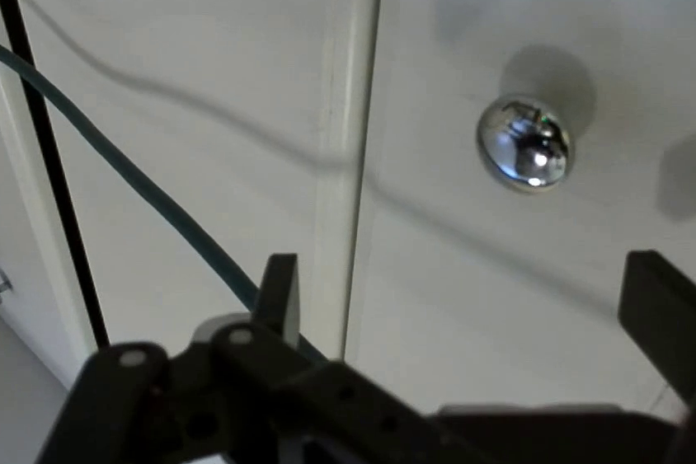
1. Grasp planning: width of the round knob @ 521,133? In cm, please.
around 2.7 centimetres
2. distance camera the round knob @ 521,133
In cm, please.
around 18.8 centimetres
